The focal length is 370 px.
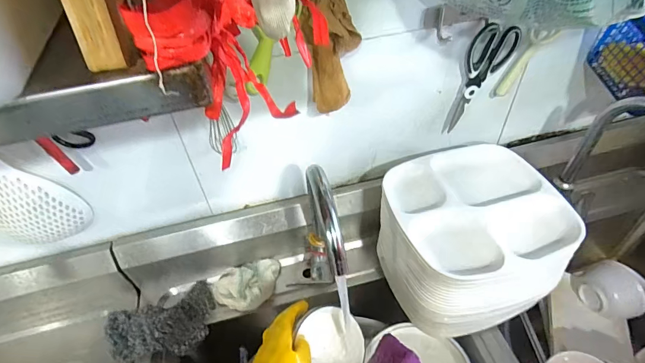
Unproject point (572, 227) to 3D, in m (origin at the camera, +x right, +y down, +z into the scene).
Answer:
(0.359, 0.066, 0.535)

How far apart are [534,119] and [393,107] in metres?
0.320

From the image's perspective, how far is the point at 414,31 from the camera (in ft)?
1.770

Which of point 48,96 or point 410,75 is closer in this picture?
point 48,96

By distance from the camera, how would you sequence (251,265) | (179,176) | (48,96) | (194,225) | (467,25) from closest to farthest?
(48,96)
(467,25)
(194,225)
(251,265)
(179,176)

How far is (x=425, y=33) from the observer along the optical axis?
545 mm

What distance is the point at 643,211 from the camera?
830 mm

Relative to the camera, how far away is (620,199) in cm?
76.9

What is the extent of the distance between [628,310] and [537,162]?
1.061ft

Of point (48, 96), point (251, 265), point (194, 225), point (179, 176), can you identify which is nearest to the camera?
point (48, 96)

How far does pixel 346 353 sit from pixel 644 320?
2.210 ft

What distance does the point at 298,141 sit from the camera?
0.631 metres

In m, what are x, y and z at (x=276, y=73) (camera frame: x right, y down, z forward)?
(-0.066, -0.154, 0.520)

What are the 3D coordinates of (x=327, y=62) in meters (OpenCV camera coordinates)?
(0.006, -0.156, 0.478)

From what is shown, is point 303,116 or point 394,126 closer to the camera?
point 303,116

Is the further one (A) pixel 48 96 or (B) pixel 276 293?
(B) pixel 276 293

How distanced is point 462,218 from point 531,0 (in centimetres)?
30.6

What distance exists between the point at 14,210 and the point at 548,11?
72.1 cm

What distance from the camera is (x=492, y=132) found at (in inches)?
28.80

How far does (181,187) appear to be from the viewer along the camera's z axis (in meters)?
1.017

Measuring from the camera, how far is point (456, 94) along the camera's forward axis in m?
0.636

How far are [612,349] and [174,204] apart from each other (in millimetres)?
1054

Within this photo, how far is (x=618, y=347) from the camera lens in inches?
28.73
